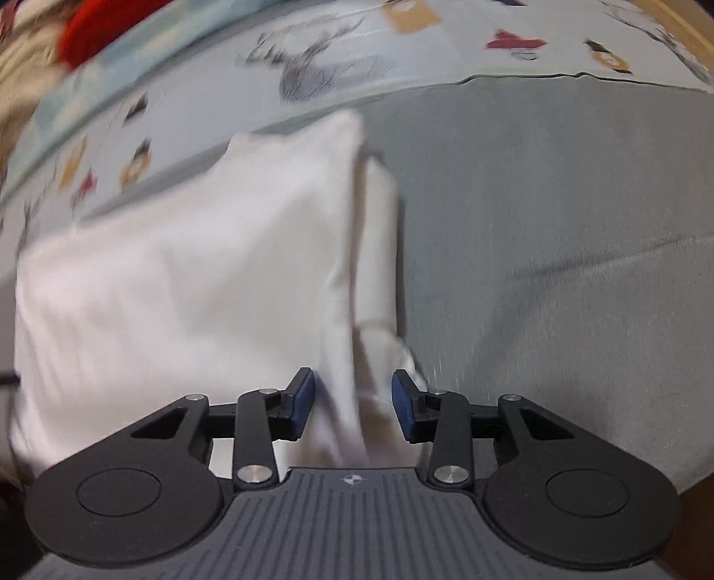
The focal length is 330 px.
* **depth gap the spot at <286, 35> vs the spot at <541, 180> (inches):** 6.3
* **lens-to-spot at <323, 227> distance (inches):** 6.6
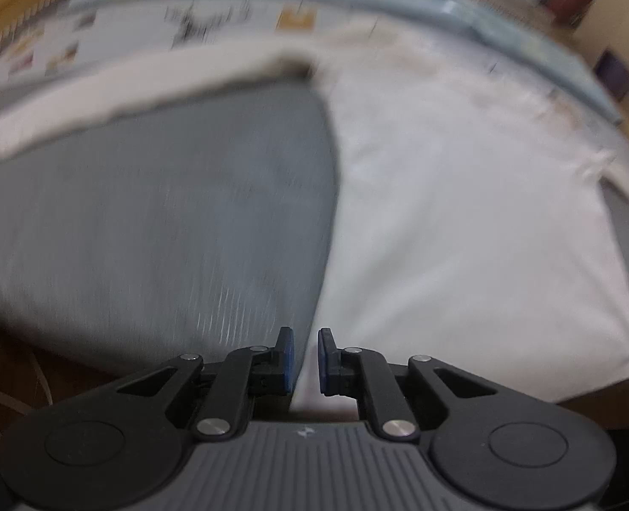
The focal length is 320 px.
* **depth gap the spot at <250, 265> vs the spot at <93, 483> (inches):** 7.6
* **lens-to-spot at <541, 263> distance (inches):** 11.0
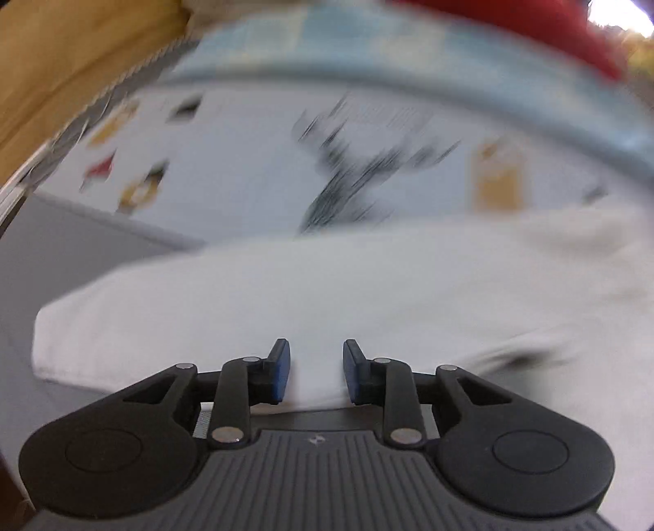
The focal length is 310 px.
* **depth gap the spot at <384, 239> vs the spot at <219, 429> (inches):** 5.6
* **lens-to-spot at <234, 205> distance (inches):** 11.2
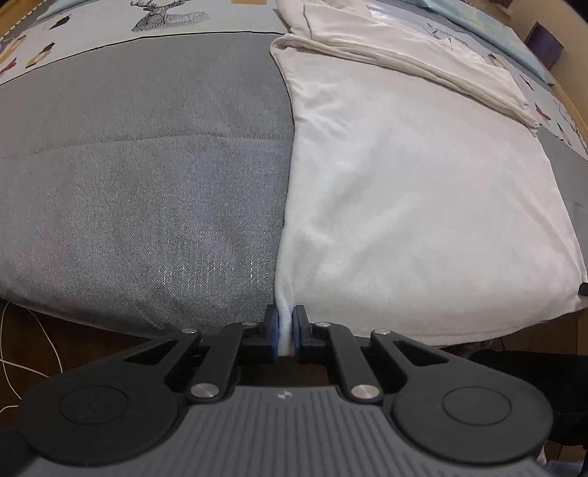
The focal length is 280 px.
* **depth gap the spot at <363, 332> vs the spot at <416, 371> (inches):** 3.9
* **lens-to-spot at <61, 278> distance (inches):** 5.9
